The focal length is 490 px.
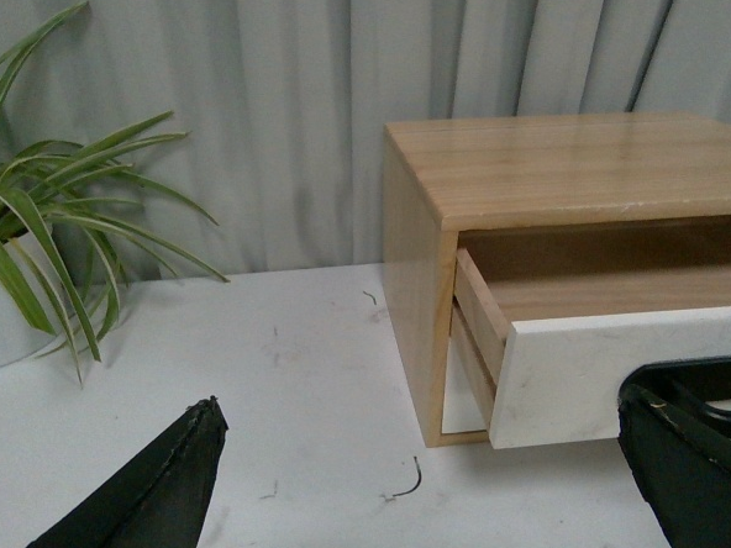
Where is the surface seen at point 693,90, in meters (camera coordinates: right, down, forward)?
(0.397, -0.222, 0.600)

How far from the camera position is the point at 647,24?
56.2cm

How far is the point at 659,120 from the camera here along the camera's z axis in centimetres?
53.0

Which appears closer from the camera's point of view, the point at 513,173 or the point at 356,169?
the point at 513,173

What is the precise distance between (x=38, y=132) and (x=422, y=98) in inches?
17.11

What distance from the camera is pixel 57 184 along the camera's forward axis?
52.6 centimetres

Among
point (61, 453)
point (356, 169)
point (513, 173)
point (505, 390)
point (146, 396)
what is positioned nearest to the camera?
point (505, 390)

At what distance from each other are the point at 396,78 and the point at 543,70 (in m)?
0.171

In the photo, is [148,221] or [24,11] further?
[148,221]

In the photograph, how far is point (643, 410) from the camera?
9.3 cm

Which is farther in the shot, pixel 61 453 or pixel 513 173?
pixel 61 453

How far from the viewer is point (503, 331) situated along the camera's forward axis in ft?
0.803

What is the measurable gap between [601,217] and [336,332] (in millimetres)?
324

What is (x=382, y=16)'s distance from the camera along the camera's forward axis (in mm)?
526

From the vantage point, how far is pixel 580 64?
0.573m

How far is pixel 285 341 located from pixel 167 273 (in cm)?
22.5

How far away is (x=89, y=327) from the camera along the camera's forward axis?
1.547 ft

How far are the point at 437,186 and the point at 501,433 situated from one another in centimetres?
17.7

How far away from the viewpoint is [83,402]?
0.466 metres

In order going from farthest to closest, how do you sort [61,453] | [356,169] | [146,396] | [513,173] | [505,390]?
[356,169]
[146,396]
[61,453]
[513,173]
[505,390]

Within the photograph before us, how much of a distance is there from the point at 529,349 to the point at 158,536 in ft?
0.605

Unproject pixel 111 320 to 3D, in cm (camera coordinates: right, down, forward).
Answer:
(-28.6, 5.2, 54.9)

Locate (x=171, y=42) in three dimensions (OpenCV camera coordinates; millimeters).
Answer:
(-206, -245, 524)
